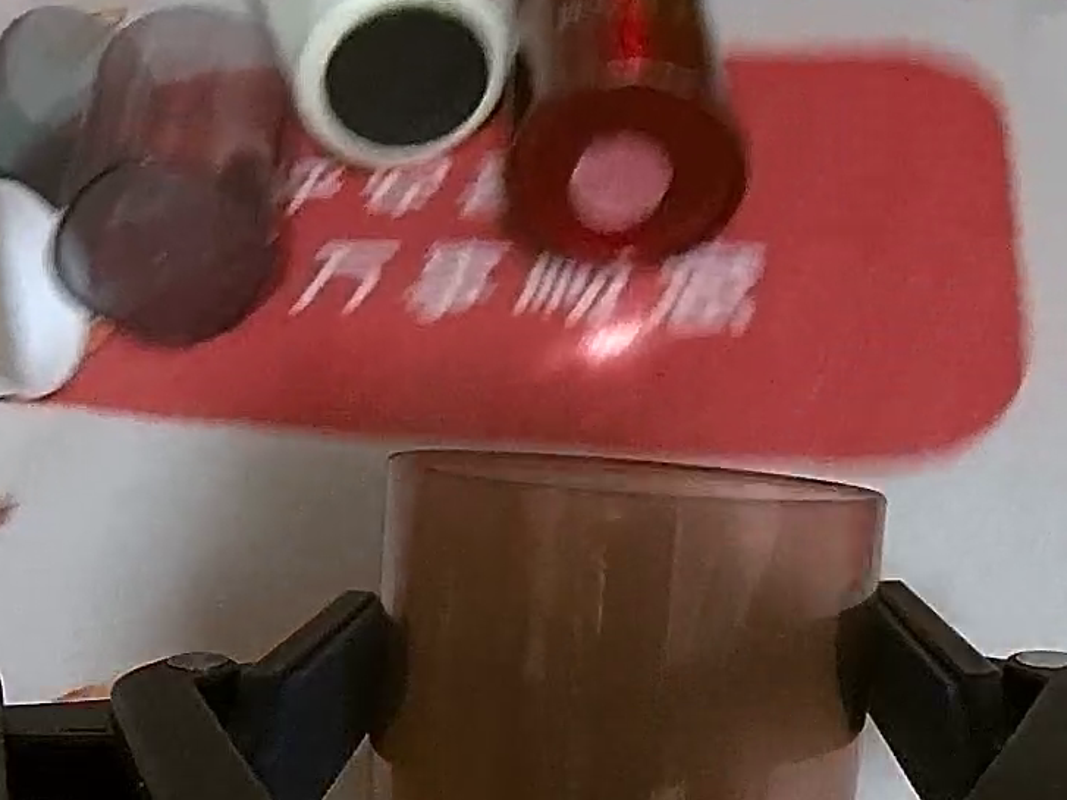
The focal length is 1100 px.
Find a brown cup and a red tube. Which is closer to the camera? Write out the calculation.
Brown cup: pixel (620, 718), depth ≈ 10.6 cm
Red tube: pixel (628, 154), depth ≈ 26.7 cm
Comparison: 10.6 < 26.7
Answer: brown cup
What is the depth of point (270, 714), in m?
0.098
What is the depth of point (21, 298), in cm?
28.1
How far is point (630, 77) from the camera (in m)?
0.255
